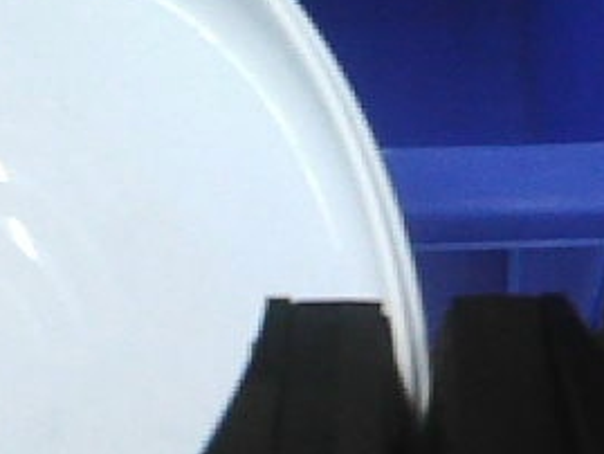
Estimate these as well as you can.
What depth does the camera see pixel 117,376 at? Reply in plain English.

The z-distance from the camera to pixel 117,376 is 157 mm.

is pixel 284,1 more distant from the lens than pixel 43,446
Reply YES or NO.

NO.

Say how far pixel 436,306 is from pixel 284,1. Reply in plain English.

The direct distance between pixel 436,306 and pixel 284,1 works out to 166 mm.

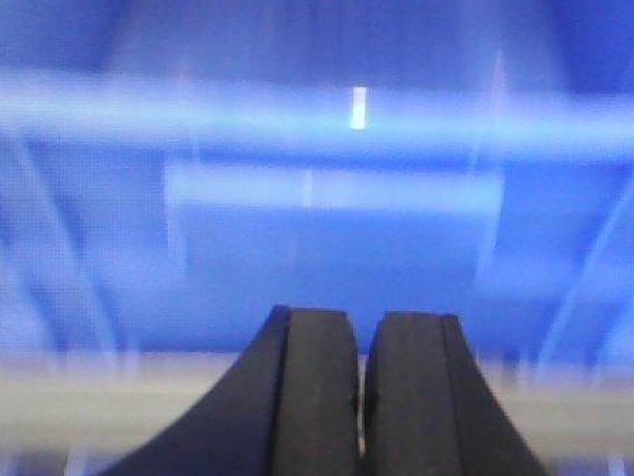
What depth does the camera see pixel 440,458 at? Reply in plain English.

The z-distance from the camera to pixel 440,458 is 84 mm.

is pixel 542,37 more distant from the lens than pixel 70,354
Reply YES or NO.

YES.

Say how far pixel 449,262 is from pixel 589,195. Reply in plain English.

The direct distance between pixel 449,262 and pixel 589,195 works out to 54 mm.

